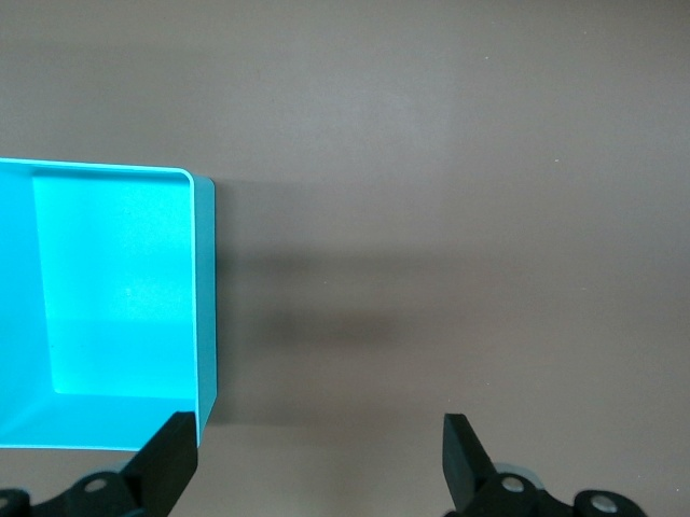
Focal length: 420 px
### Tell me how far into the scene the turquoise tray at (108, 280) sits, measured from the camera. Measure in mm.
536

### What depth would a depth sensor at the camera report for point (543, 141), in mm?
515

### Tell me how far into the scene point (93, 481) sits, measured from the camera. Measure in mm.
102

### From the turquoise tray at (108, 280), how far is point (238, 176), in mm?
219

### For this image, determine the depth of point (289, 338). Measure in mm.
560

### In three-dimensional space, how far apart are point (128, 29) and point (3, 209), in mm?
249

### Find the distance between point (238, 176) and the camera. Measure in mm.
515

